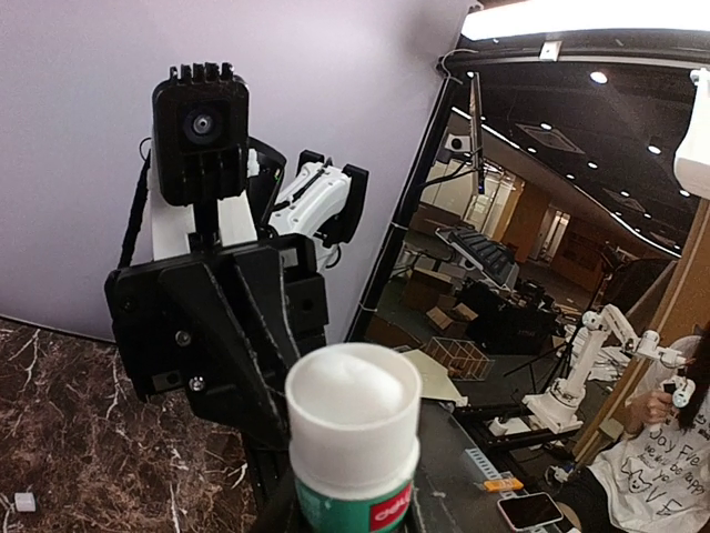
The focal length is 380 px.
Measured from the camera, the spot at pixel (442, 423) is 78.8 cm away.
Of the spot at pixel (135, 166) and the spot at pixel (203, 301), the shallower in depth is the spot at pixel (203, 301).
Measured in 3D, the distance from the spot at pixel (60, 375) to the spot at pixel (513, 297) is 370.5 cm.
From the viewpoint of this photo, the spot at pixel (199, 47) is 56.4 cm away.
